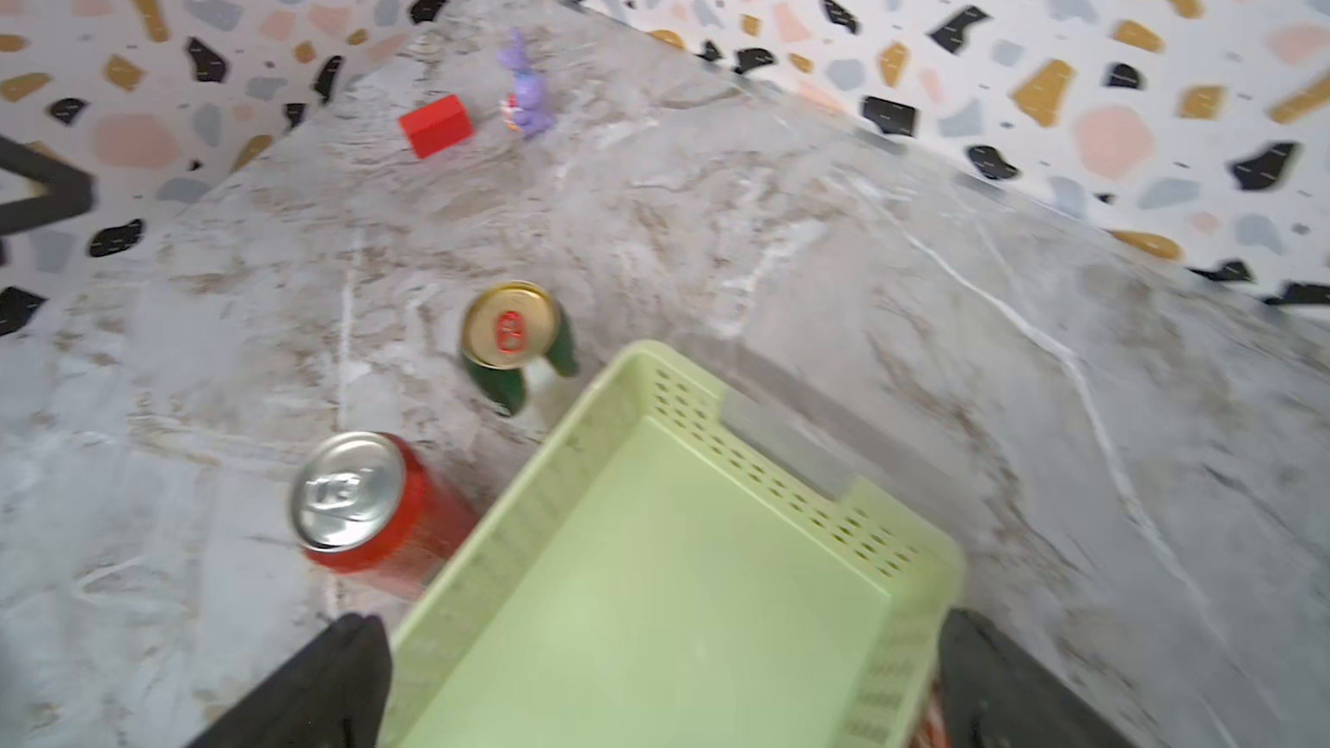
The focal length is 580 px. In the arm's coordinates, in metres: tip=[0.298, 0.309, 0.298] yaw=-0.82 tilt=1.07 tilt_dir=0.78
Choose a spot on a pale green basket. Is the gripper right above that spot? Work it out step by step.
Pale green basket: pixel (667, 642)
Going straight down, the gripper lands at: (687, 716)
Error right in the image ≈ -0.012 m
Error up in the image ≈ 0.034 m
Image right, in the arm's axes = (cos(yaw), sin(yaw)) = (cos(-0.82), sin(-0.82)) = (0.682, -0.731)
Image up, in the arm's axes = (-sin(yaw), cos(yaw)) = (0.731, 0.682)
Move = error right · image right + error up · image up = -0.012 · (0.682, -0.731) + 0.034 · (0.731, 0.682) = (0.017, 0.032) m
Goal = tip + move = (0.298, 0.309) + (0.017, 0.032) = (0.315, 0.341) m
Distance to move = √(0.017² + 0.032²) = 0.036 m
Lined up (within 0.02 m)? 0.036 ≥ 0.02, so no
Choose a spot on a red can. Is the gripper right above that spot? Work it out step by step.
Red can: pixel (379, 520)
Going straight down, the gripper lands at: (687, 716)
Error right in the image ≈ -0.143 m
Error up in the image ≈ 0.067 m
Image right, in the arm's axes = (cos(yaw), sin(yaw)) = (cos(-0.82), sin(-0.82)) = (0.682, -0.731)
Image up, in the arm's axes = (-sin(yaw), cos(yaw)) = (0.731, 0.682)
Move = error right · image right + error up · image up = -0.143 · (0.682, -0.731) + 0.067 · (0.731, 0.682) = (-0.049, 0.150) m
Goal = tip + move = (0.298, 0.309) + (-0.049, 0.150) = (0.249, 0.459) m
Distance to move = √((-0.049)² + 0.150²) = 0.158 m
Lined up (within 0.02 m)? 0.158 ≥ 0.02, so no
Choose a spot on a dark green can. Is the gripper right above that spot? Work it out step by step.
Dark green can: pixel (517, 330)
Going straight down, the gripper lands at: (687, 716)
Error right in the image ≈ -0.091 m
Error up in the image ≈ 0.163 m
Image right, in the arm's axes = (cos(yaw), sin(yaw)) = (cos(-0.82), sin(-0.82)) = (0.682, -0.731)
Image up, in the arm's axes = (-sin(yaw), cos(yaw)) = (0.731, 0.682)
Move = error right · image right + error up · image up = -0.091 · (0.682, -0.731) + 0.163 · (0.731, 0.682) = (0.057, 0.178) m
Goal = tip + move = (0.298, 0.309) + (0.057, 0.178) = (0.355, 0.487) m
Distance to move = √(0.057² + 0.178²) = 0.187 m
Lined up (within 0.02 m)? 0.187 ≥ 0.02, so no
